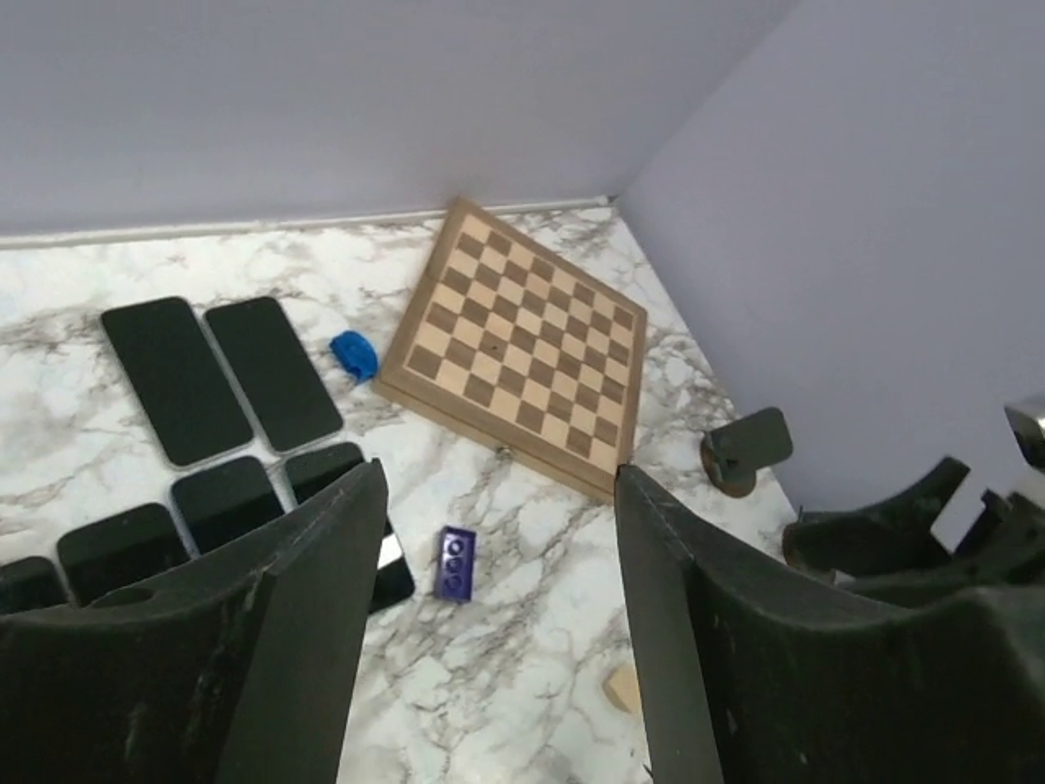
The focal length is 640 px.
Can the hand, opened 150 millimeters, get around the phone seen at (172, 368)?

yes

